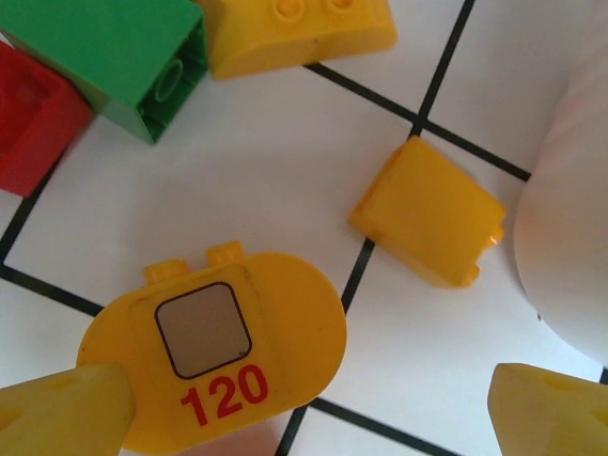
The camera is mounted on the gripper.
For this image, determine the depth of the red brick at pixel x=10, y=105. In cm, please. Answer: 10.5
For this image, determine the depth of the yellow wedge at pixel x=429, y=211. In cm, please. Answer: 12.8
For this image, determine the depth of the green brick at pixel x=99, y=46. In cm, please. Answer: 10.1
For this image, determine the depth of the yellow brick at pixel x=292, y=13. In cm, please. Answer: 12.2
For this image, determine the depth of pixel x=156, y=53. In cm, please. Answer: 10.3
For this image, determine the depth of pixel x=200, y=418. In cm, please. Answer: 9.7
